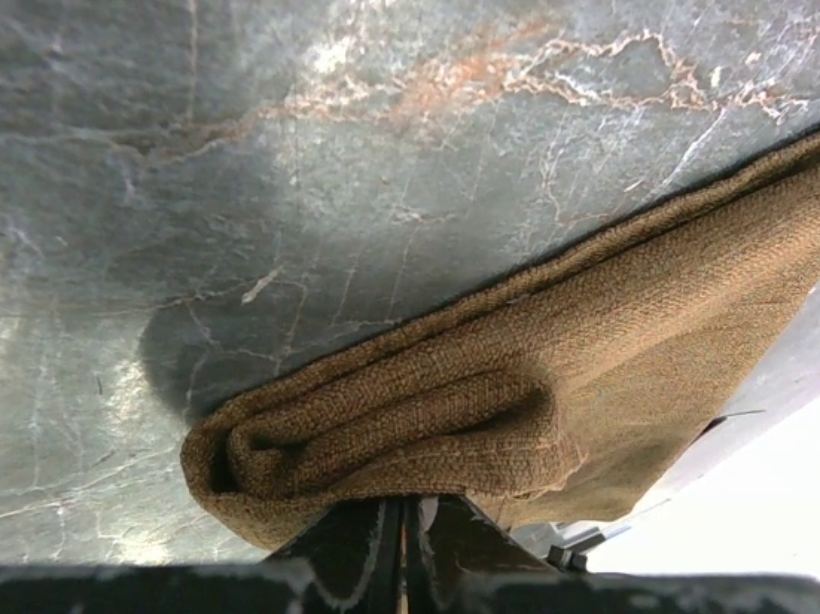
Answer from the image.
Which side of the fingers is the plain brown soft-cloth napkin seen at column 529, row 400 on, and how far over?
right: 0.027 m
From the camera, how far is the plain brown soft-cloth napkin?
about 0.137 m
